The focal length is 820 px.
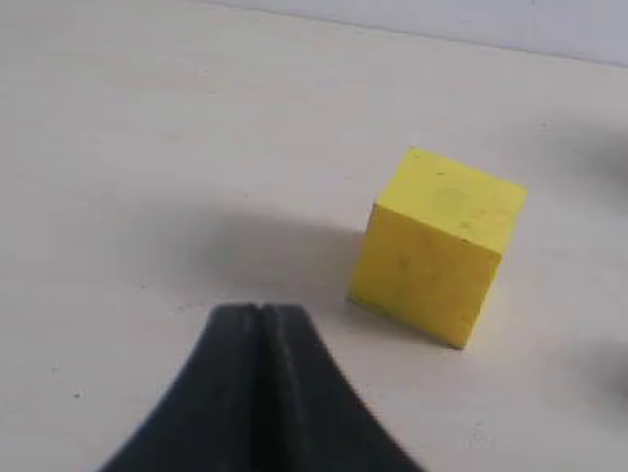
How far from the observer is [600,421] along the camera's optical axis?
0.39 m

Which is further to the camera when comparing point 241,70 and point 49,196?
point 241,70

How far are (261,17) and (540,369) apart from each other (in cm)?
37.7

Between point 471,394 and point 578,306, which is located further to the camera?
point 578,306

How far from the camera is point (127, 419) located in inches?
13.08

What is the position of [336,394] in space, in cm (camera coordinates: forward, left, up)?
(9.3, -0.2, -1.7)

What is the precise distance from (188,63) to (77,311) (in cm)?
25.4

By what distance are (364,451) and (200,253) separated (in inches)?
13.41

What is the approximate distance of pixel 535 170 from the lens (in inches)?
21.49

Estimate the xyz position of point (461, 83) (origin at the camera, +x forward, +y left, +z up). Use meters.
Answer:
(0.623, -0.112, 0.116)

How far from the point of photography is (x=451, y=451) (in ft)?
1.17

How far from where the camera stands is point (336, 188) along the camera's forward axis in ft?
1.59

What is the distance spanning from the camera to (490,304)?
43.2 centimetres

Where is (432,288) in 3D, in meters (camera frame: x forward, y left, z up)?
(0.387, -0.054, -0.024)

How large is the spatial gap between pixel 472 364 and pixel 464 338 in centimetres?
1.2

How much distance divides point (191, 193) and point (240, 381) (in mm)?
367

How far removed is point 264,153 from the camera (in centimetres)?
49.9

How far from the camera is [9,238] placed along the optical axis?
15.64 inches

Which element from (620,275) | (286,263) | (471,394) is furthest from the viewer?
(620,275)

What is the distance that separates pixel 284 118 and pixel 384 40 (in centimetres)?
16.7

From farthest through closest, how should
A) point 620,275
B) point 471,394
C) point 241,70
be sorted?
point 241,70 → point 620,275 → point 471,394

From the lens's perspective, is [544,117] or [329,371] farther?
[544,117]

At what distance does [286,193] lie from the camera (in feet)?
1.55
